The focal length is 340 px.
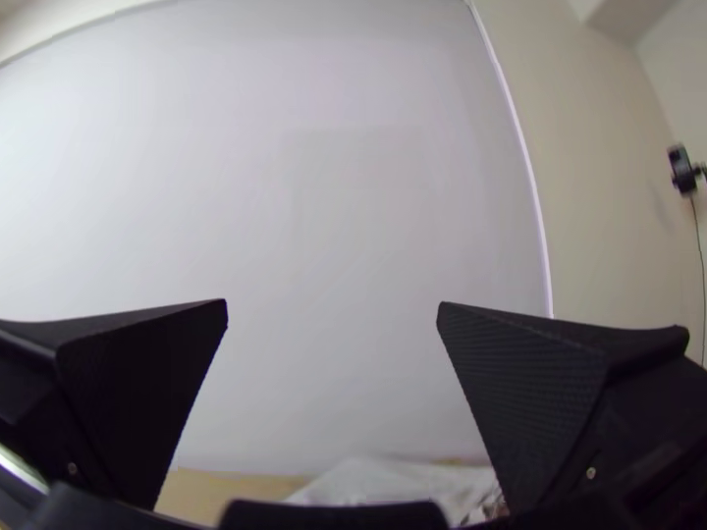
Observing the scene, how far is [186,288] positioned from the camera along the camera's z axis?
59.4cm

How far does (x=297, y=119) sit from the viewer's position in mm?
634

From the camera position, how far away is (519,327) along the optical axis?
0.067m

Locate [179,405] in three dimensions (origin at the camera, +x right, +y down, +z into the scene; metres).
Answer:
(-0.045, 0.039, 0.075)

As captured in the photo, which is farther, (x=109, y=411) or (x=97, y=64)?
(x=97, y=64)

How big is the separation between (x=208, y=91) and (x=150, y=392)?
0.741 m

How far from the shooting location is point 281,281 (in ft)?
2.011

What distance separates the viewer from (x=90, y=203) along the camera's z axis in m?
0.577

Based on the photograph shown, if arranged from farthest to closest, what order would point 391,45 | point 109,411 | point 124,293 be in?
1. point 391,45
2. point 124,293
3. point 109,411

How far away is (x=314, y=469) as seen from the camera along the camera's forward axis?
1.905ft

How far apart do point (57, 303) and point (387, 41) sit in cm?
100.2

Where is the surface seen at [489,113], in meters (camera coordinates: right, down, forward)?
(0.322, -0.342, 0.681)

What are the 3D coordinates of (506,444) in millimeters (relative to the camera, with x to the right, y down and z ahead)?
(39, 47, 71)

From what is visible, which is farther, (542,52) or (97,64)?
(542,52)

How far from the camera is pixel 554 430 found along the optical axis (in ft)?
0.178

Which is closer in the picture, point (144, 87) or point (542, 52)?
point (144, 87)

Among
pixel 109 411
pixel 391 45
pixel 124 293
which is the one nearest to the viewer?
pixel 109 411

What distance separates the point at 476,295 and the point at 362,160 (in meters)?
0.353

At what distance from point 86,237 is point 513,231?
0.930m

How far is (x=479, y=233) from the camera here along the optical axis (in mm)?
655

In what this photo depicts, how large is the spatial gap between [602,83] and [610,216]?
461mm

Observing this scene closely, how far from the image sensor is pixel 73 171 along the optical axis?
57.5cm

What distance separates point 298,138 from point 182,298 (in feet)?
1.286
